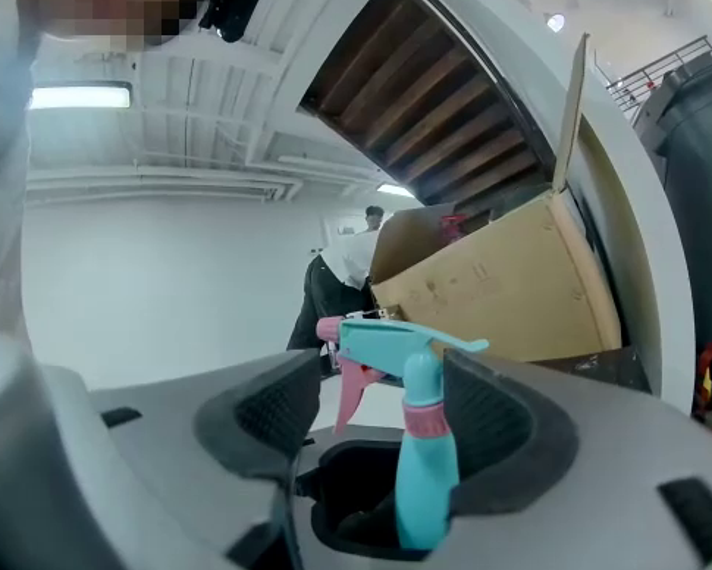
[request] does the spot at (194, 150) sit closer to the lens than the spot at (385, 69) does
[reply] No
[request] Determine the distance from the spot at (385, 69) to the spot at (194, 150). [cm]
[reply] 203.8 cm
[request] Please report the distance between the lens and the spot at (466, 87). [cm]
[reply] 111.2 cm
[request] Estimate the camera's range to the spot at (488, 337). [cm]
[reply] 40.5 cm
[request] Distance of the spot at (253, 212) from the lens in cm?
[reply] 247.8 cm
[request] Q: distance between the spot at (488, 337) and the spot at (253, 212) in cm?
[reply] 273.9 cm
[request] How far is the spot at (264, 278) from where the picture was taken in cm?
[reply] 246.1 cm
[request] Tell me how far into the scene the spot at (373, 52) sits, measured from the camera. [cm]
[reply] 104.0 cm
